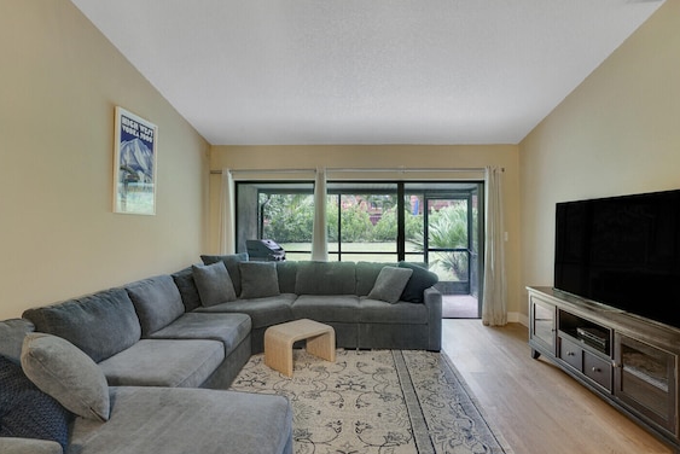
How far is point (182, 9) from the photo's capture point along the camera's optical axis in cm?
233

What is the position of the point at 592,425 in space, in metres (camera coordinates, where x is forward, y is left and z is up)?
(2.26, -1.62, -1.27)

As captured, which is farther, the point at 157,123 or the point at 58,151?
the point at 157,123

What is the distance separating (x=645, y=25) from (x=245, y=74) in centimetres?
314

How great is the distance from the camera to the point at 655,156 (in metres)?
2.51

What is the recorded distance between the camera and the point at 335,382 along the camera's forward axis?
2.79 metres

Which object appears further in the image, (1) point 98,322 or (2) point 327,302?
(2) point 327,302

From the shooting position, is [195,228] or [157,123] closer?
[157,123]

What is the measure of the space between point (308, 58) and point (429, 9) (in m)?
1.03

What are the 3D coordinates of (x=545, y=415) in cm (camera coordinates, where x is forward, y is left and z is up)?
(237, -138, -127)

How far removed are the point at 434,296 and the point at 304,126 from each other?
96.9 inches

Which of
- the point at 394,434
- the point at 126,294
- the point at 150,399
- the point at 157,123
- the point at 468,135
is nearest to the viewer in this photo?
the point at 150,399

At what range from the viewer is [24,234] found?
78.8 inches

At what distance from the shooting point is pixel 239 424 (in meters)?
1.46

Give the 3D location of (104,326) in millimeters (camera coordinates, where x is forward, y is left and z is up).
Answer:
(2205, 1525, -643)

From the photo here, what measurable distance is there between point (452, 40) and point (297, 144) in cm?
251

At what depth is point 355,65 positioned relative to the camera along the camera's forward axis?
296 cm

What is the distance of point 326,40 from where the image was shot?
2655mm

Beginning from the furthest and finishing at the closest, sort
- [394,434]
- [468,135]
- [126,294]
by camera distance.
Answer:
1. [468,135]
2. [126,294]
3. [394,434]

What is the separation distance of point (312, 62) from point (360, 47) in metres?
0.45

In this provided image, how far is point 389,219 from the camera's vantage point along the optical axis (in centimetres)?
477

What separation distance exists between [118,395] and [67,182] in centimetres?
151

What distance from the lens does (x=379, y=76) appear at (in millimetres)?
3116
